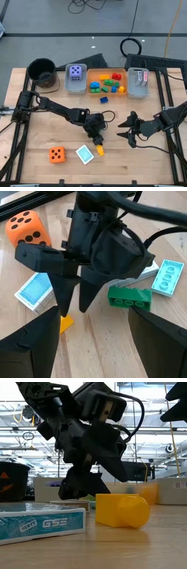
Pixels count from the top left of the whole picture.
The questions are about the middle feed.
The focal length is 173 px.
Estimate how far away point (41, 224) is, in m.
0.383
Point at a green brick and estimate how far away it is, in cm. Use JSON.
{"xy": [129, 297], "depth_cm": 25.7}
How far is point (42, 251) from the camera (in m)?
0.171
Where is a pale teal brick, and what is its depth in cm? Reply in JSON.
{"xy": [167, 277], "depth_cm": 28.1}
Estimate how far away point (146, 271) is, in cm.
29.0
